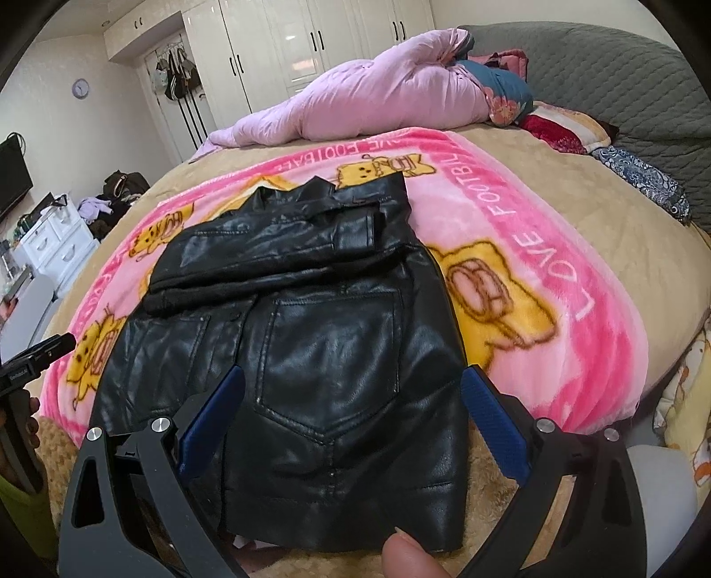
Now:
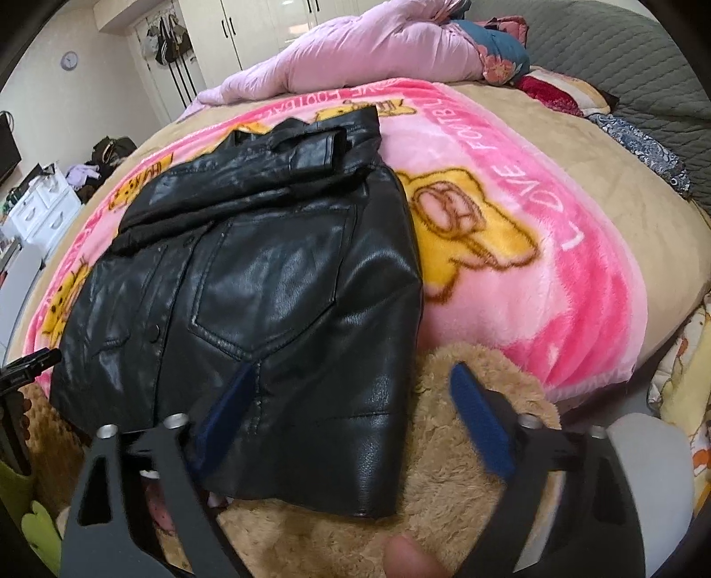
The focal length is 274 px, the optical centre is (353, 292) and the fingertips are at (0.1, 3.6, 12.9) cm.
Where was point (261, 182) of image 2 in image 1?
[303, 259]
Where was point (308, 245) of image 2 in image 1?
[362, 332]
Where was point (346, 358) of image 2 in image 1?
[414, 440]
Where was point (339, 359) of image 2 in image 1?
[406, 438]
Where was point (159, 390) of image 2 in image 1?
[225, 462]
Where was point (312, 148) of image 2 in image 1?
[352, 227]
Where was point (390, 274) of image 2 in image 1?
[445, 367]
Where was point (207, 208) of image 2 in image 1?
[249, 281]
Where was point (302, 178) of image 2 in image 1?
[345, 257]
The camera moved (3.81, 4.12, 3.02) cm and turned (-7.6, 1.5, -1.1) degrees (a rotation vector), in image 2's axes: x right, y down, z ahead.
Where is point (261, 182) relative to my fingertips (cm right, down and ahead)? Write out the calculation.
Same point in image 1: (303, 259)
Lens distortion: too large to triangulate
Depth by eye ≈ 27.1 cm
Right of the camera ≈ -10.1 cm
Down from the camera ≈ -12.1 cm
From the fingertips = (right, down, depth) − fingertips = (-10.1, -12.1, 27.1) − (0.1, 3.6, 12.9) = (-10.2, -15.7, 14.2) cm
Is that point where the fingertips would close? no
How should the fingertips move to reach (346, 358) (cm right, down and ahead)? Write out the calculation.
Same point in image 1: (414, 440)
Lens distortion: too large to triangulate
Depth by eye ≈ 13.8 cm
Right of the camera = (x − centre x) × depth / focal length = (346 − 353) × 13.8 / 274 = -0.4 cm
Down from the camera = (y − centre y) × depth / focal length = (358 − 292) × 13.8 / 274 = 3.3 cm
From the fingertips = (right, down, depth) − fingertips = (-0.4, 3.3, 13.8) − (0.1, 3.6, 12.9) = (-0.5, -0.3, 0.9) cm
Is that point where the fingertips would close? maybe
